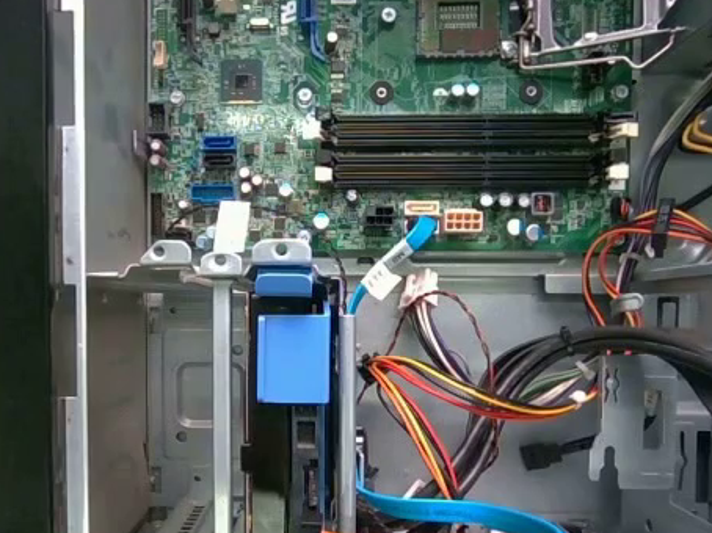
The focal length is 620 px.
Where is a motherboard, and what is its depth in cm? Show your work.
Pixel: (348, 94)
Edges: (149, 104), (631, 104)
Apparent size = 631 - 149 = 482 px
True size ≈ 24.4 cm
Depth = focal length × true size / apparent size = 620 × 24.4 / 482 = 31.4 cm
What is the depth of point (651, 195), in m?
0.304
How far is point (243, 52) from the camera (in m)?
0.321
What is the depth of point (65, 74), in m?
0.173
